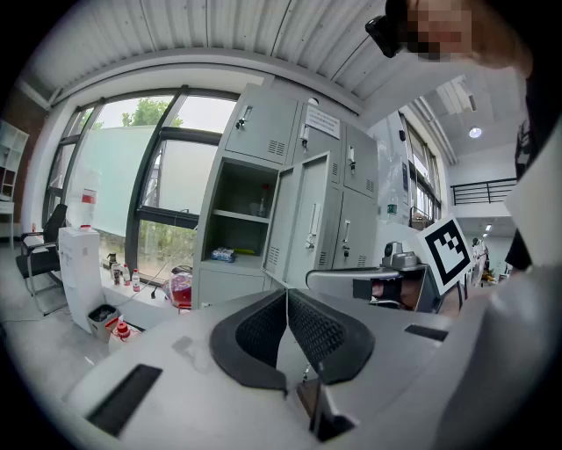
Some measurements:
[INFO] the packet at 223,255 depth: 52 cm
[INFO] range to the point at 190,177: 110 cm
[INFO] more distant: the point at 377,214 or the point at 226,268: the point at 377,214
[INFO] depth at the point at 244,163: 50 cm
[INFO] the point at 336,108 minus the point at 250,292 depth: 71 cm
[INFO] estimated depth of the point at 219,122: 110 cm
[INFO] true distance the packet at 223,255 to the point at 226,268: 7 cm
